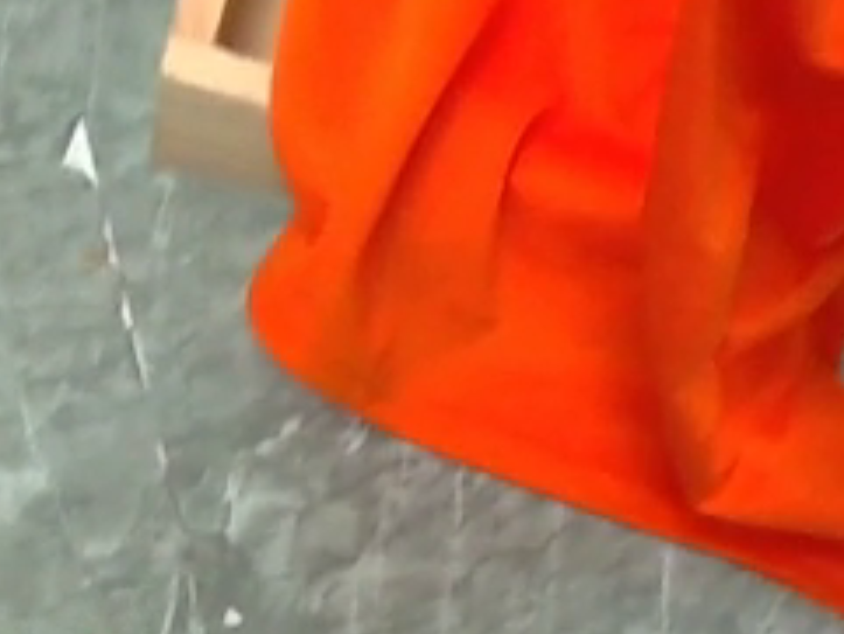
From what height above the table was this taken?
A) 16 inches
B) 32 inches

A

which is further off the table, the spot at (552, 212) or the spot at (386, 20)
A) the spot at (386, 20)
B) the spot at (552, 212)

A

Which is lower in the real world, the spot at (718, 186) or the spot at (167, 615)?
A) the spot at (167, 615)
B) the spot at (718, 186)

A

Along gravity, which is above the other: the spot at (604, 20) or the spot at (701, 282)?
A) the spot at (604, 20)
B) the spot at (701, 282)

B

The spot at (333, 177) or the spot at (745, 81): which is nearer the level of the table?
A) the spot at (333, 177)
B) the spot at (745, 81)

A

